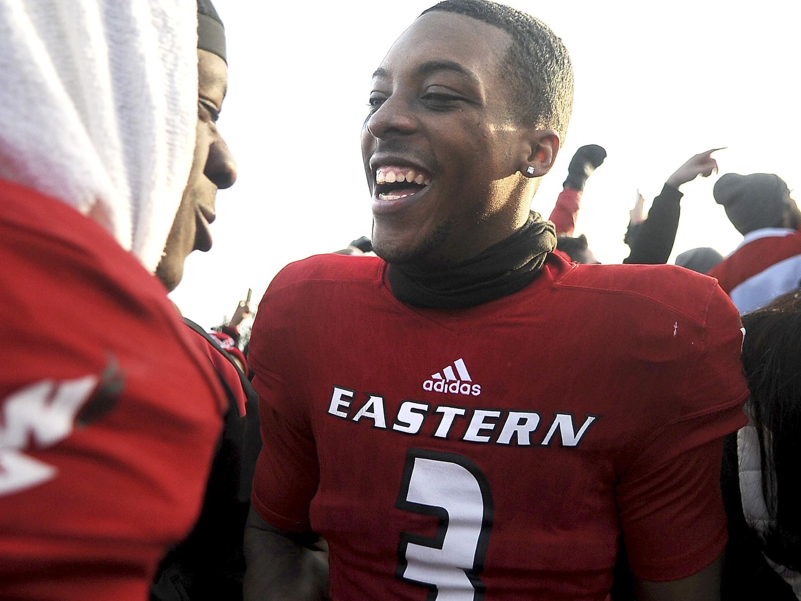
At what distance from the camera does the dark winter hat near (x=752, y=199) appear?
about 257.6 centimeters
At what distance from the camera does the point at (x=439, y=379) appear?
about 144.7 centimeters
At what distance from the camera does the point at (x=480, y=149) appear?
about 152.6 centimeters
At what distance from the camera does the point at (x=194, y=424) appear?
about 84.5 centimeters
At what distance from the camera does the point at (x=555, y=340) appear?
about 144.6 centimeters
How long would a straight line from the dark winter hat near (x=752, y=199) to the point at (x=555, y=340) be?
about 137.4 centimeters
